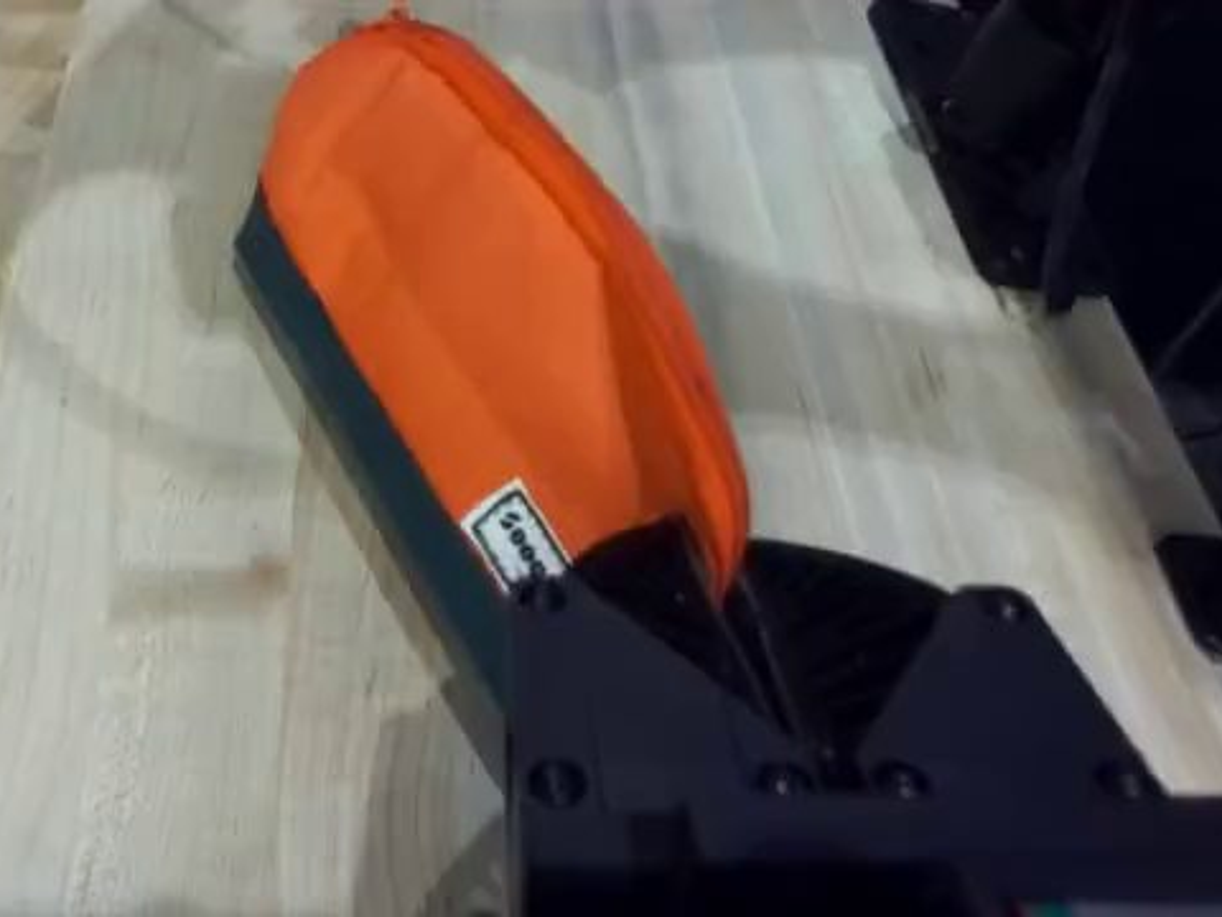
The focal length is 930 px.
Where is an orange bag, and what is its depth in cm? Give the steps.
Position in the image: (469, 253)
Edges: (393, 424), (637, 232)
Span in the image = √((637 - 393)² + (424 - 232)²) = 310 px
True span ≈ 7.4 cm
Depth = focal length × true span / span in the image = 930 × 7.4 / 310 = 22.2 cm
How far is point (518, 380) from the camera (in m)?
0.21
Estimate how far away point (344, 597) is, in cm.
26.5
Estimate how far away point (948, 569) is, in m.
0.32
